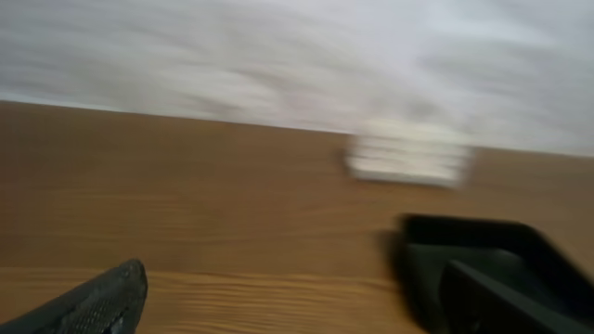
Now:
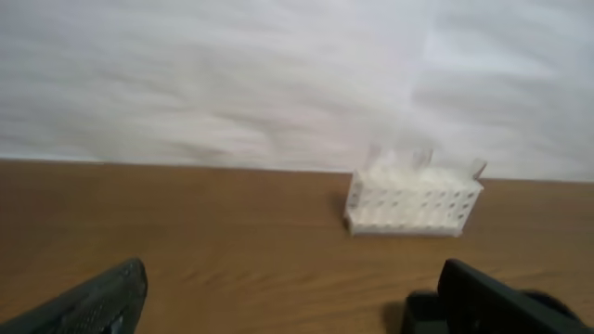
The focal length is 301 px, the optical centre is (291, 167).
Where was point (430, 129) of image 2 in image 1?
[432, 94]
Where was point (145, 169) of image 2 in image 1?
[163, 120]
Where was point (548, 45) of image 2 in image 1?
[550, 14]
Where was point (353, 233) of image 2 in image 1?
[355, 179]
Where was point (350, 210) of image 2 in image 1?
[353, 159]
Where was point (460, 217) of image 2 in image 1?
[456, 172]
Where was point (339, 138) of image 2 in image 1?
[345, 99]
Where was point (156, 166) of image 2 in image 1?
[173, 118]
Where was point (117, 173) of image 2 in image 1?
[138, 122]
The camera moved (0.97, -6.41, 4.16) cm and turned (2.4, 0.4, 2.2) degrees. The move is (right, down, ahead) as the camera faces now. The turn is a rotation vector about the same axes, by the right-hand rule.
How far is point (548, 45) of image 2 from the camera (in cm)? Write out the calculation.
Match in image 1: (550, 14)
Lens distortion: small
Without the rotation = (550, 14) rotated by (-2.4, -0.4, -2.2) degrees = (535, 21)
Shift in y = 21 − 45 = -24 px
Pixels from centre = 21 − 167 = -146 px
Depth = (focal length × move down − pixels from centre × move ahead) / shift = (301 × (-6.41) − (-146) × 4.16) / (-24) = (-1929.41 − (-607.36)) / (-24) = -1322.05 / (-24) = 55.1 cm
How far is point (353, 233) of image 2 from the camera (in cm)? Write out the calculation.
Match in image 1: (355, 179)
Lens distortion: small
Without the rotation = (355, 179) rotated by (-2.4, -0.4, -2.2) degrees = (354, 189)
Shift in y = 189 − 233 = -44 px
Pixels from centre = 189 − 167 = 22 px
Depth = (focal length × move down − pixels from centre × move ahead) / shift = (301 × (-6.41) − 22 × 4.16) / (-44) = (-1929.41 − 91.52) / (-44) = -2020.93 / (-44) = 45.9 cm
